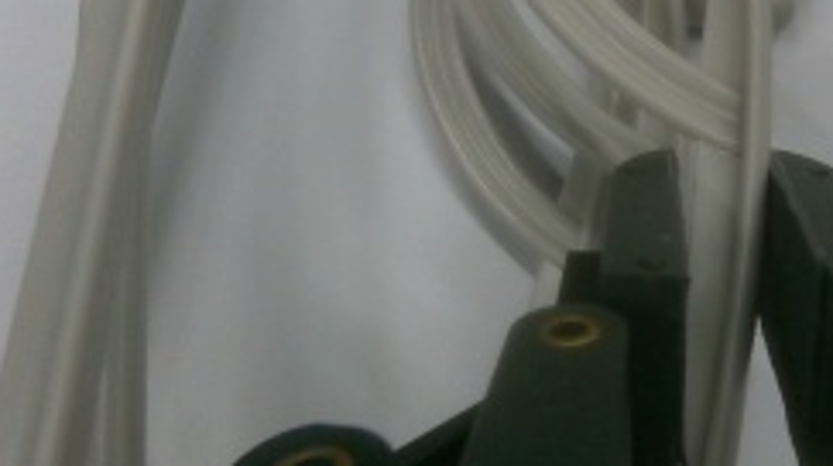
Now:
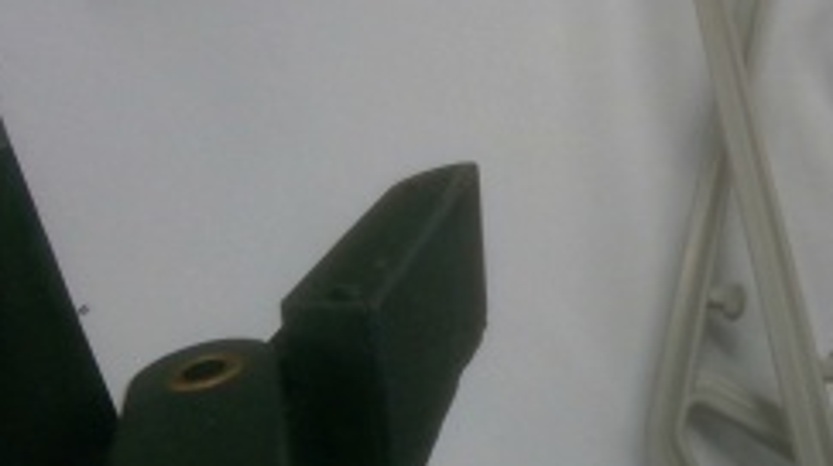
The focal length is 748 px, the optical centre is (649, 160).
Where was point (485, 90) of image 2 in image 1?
out of view
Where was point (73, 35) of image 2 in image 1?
out of view
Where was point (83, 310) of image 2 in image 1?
out of view
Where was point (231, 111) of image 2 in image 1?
out of view
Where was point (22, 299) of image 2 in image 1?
out of view
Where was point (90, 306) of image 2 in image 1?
out of view
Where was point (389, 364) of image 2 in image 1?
on the gripper
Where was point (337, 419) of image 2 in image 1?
on the gripper
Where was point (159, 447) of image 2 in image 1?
on the gripper
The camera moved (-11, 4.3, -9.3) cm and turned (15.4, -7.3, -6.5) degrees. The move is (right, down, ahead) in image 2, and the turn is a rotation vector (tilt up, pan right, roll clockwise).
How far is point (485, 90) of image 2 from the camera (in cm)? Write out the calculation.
Same point in image 1: out of view, so can't triangulate
Estimated depth ~ 25.7 cm
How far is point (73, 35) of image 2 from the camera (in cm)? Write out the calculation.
Same point in image 1: out of view, so can't triangulate
Estimated depth ~ 27.2 cm
